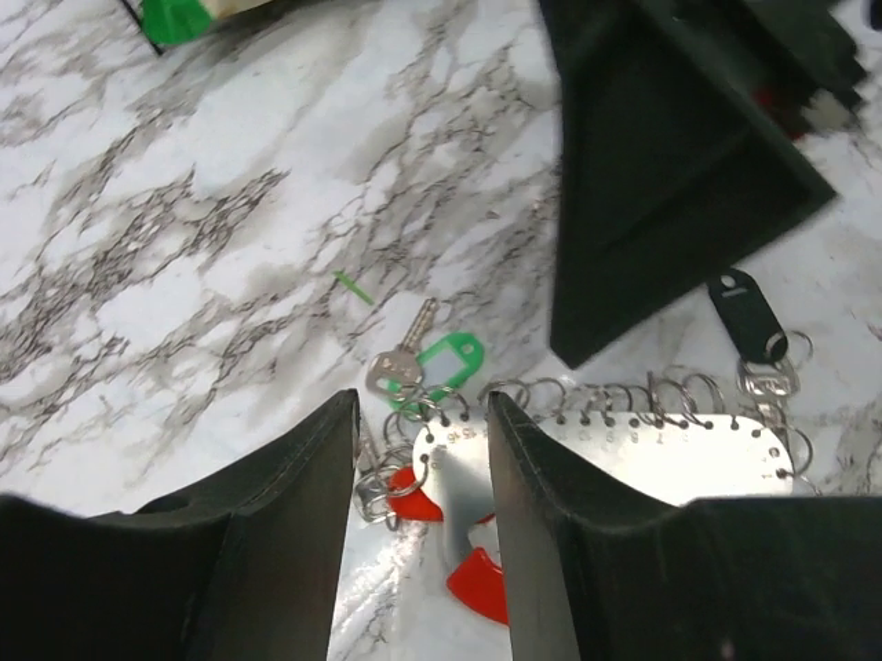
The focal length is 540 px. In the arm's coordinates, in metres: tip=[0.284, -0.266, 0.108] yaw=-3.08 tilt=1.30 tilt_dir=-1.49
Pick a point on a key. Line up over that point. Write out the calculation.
Key: at (396, 365)
Spot straight below the gripper: (450, 467)
Gap right in the image ≈ -0.025 m
Gap up in the image ≈ 0.047 m
Image right, in the arm's axes = (cos(yaw), sin(yaw)) = (cos(-3.08), sin(-3.08)) = (-0.998, -0.062)
Image up, in the arm's axes = (-sin(yaw), cos(yaw)) = (0.062, -0.998)
Move = gap right * image right + gap up * image up = -0.025 * (-0.998, -0.062) + 0.047 * (0.062, -0.998) = (0.028, -0.045) m
New position = tip + move = (0.284, -0.266) + (0.028, -0.045) = (0.312, -0.311) m
Distance to move = sqrt(0.028^2 + (-0.045)^2) = 0.053 m
Lined up already (within 0.02 m)? 0.053 >= 0.02, so no
